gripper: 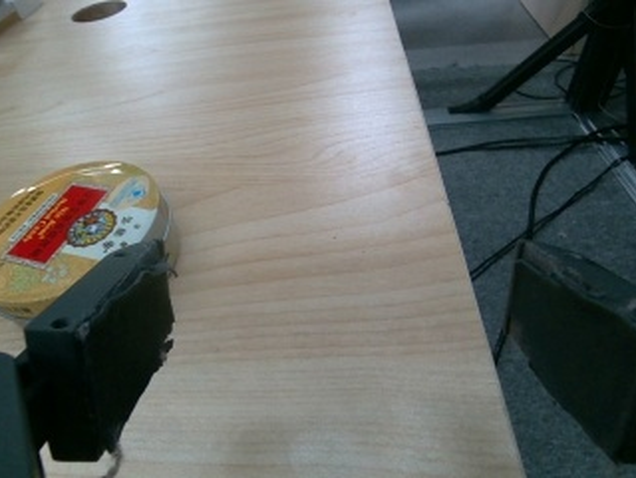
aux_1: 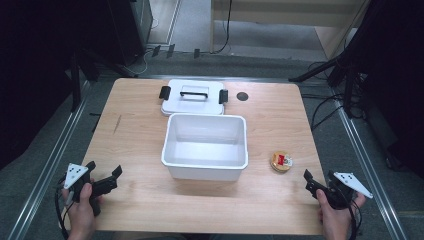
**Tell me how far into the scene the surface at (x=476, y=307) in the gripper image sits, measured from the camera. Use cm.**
14.0 centimetres

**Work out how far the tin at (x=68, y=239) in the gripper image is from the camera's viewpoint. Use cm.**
14.5 centimetres

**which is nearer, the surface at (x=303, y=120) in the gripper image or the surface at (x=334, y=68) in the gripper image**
the surface at (x=303, y=120) in the gripper image

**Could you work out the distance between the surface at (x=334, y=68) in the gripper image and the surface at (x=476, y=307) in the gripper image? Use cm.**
17.5 centimetres

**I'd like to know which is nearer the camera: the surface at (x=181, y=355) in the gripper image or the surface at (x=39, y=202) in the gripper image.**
the surface at (x=181, y=355) in the gripper image

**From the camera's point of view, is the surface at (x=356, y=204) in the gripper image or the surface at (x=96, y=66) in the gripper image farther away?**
the surface at (x=96, y=66) in the gripper image

